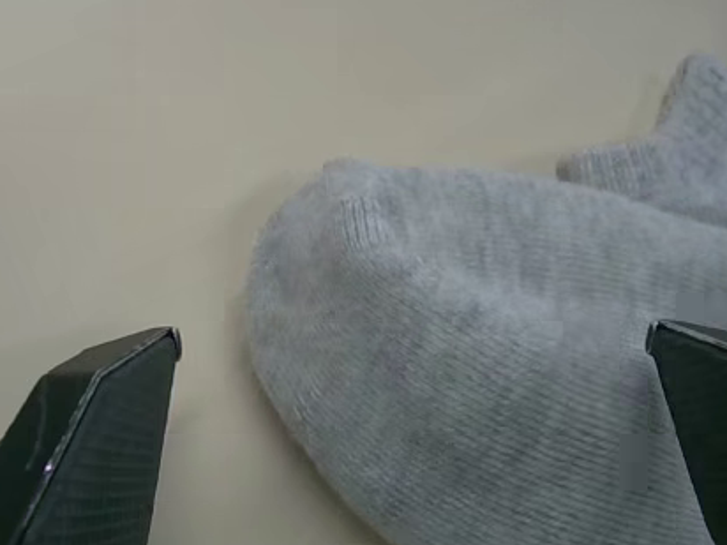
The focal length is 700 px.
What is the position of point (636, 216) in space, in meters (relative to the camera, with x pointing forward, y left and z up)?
(0.134, -0.052, 0.011)

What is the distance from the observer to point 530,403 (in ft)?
0.314

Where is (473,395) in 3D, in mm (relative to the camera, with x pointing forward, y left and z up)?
(95, -15, -17)

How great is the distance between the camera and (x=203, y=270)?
12.1cm

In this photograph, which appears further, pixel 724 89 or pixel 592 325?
pixel 724 89

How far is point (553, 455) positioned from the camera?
95 millimetres

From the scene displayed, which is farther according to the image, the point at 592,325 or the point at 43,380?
the point at 592,325

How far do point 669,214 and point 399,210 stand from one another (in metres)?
0.064

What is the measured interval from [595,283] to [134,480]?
8.1cm

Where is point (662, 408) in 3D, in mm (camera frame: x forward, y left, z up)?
(101, -43, -20)

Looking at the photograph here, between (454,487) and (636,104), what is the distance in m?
0.119

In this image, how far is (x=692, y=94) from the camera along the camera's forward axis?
0.172 m

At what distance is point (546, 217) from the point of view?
124 millimetres

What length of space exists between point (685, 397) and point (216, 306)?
7.3 cm

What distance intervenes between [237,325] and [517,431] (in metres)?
0.049

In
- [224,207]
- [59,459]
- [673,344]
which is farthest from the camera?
[224,207]

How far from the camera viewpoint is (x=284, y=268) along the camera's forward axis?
11.5cm

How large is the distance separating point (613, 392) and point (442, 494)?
0.029 m

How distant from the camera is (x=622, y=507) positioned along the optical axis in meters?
0.095

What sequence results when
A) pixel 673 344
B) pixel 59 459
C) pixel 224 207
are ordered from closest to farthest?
1. pixel 59 459
2. pixel 673 344
3. pixel 224 207

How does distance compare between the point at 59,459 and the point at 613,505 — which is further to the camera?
the point at 613,505

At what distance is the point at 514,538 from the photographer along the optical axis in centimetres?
9.4

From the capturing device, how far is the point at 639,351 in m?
0.106
